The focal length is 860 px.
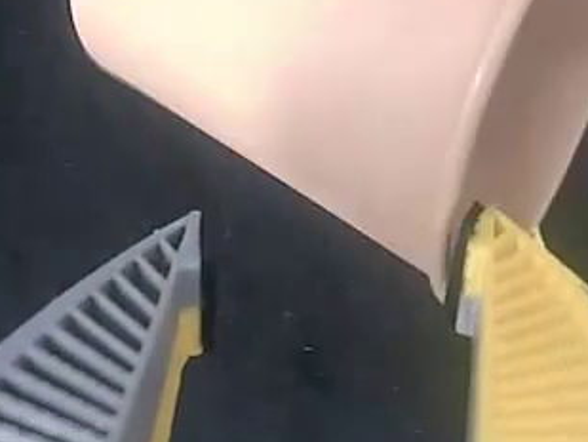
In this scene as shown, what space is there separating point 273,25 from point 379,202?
0.033 m

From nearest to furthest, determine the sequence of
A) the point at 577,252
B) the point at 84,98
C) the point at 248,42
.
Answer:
the point at 248,42, the point at 577,252, the point at 84,98

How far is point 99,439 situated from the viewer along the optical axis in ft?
0.299

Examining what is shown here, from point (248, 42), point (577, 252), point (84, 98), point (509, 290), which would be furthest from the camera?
point (84, 98)

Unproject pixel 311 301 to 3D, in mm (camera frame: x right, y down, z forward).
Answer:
(4, 18, 202)

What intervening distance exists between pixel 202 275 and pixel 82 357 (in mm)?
24

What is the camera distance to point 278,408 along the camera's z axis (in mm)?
208

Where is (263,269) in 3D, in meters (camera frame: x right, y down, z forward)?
(-0.007, 0.011, 0.205)

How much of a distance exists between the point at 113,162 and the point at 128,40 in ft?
0.194

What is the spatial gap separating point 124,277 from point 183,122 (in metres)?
0.097

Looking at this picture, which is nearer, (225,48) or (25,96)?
(225,48)

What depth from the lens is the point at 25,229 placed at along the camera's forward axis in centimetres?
22.4

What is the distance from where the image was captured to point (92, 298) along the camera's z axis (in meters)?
0.110

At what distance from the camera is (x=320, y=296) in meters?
0.201

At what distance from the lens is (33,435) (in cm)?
9.1

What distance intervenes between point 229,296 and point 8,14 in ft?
0.299

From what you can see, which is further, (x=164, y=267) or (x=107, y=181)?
(x=107, y=181)

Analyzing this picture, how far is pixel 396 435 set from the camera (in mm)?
200

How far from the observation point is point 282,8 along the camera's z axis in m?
0.133

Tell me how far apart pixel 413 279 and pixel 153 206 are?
6.5cm

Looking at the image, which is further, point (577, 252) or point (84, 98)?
point (84, 98)

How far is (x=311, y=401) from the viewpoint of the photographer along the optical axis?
0.673ft

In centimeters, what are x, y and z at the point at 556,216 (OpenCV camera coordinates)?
(5.6, -0.1, 18.6)
